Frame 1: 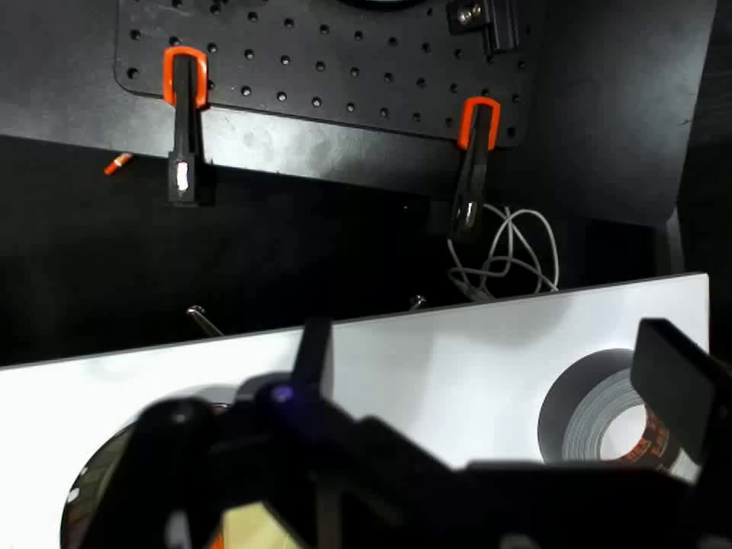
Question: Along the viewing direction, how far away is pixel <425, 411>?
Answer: About 0.494 m.

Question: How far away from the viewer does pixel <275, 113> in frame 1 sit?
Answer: About 0.429 m.

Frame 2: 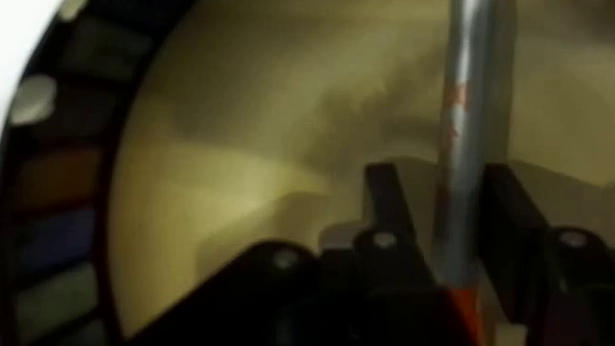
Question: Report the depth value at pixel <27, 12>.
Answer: About 0.177 m.

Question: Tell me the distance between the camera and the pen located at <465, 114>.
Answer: About 0.160 m.

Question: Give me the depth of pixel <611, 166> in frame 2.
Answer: About 0.174 m.

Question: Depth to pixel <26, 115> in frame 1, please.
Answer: About 0.410 m.

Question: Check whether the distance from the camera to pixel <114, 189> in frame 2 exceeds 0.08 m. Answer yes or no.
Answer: Yes.

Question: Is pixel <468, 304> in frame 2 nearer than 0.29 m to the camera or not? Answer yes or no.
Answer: Yes.

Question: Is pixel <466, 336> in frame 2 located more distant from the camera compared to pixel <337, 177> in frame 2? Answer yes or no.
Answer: No.

